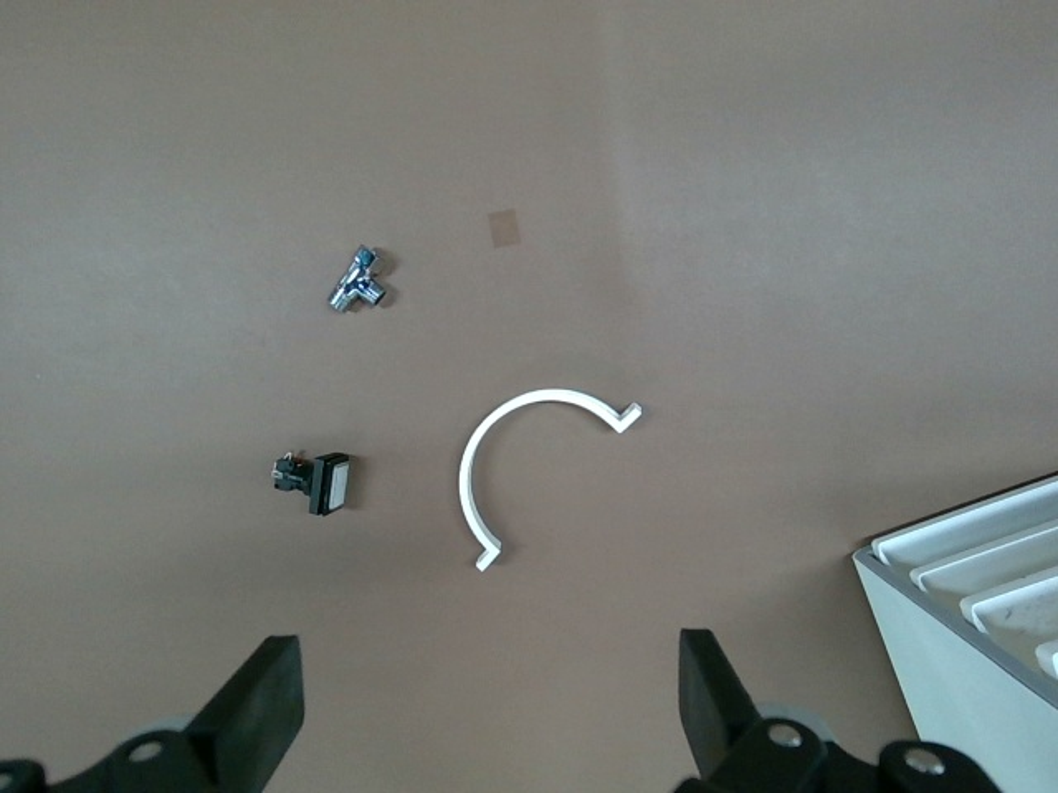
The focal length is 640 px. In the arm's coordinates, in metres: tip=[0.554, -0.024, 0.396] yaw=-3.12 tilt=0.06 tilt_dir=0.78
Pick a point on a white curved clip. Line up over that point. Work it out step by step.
White curved clip: pixel (549, 395)
Going straight down, the gripper lands at: (542, 415)
Error right in the picture ~ 0.006 m
Error up in the picture ~ 0.019 m
Picture right, in the arm's axes = (cos(yaw), sin(yaw)) = (cos(-3.12), sin(-3.12)) = (-1.000, -0.022)
Picture up, in the arm's axes = (-sin(yaw), cos(yaw)) = (0.022, -1.000)
Move = error right * picture right + error up * picture up = 0.006 * (-1.000, -0.022) + 0.019 * (0.022, -1.000) = (-0.006, -0.019) m
Goal = tip + move = (0.554, -0.024) + (-0.006, -0.019) = (0.548, -0.043) m
Length of the move = sqrt((-0.006)**2 + (-0.019)**2) = 0.01992 m
Lined up before moving (within 0.02 m)? 0.01992 < 0.02, so yes
